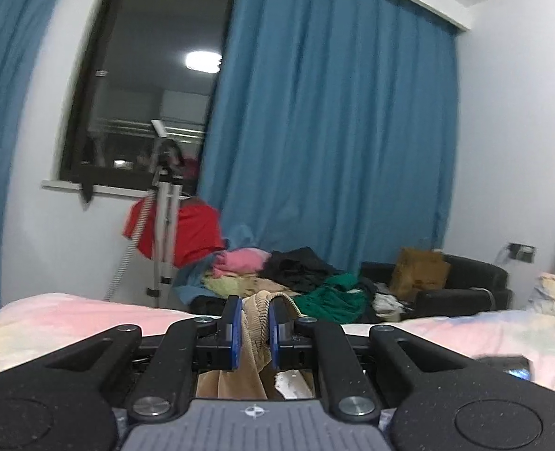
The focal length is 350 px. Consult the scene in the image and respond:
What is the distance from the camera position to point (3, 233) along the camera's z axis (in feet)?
4.796

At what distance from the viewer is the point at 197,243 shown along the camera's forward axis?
1.433m

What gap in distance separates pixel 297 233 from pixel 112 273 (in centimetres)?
101.1

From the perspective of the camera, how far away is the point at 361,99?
192.3cm

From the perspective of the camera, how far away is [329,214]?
1953 mm

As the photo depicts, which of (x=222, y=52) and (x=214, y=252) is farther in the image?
(x=222, y=52)

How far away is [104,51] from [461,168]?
2.344 m

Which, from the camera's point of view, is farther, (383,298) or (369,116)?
(369,116)

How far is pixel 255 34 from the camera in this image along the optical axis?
67.03 inches

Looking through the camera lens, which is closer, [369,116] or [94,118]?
[94,118]

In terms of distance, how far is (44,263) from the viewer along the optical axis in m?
1.542

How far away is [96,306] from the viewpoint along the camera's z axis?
62.7cm

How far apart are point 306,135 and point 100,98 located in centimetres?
118.7

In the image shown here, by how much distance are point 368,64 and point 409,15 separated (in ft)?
1.946

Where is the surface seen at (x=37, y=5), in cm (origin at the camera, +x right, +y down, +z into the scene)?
(-127.9, -120.0, 127.8)

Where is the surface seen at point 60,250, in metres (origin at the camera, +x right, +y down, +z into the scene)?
(-1.123, 0.137, 1.569)

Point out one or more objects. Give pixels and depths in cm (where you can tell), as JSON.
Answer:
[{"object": "tripod", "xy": [165, 222]}, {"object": "tan garment", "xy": [258, 316]}, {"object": "black sofa", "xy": [459, 283]}, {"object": "red shirt", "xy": [196, 236], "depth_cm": 142.5}]

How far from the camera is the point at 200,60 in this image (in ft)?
5.983
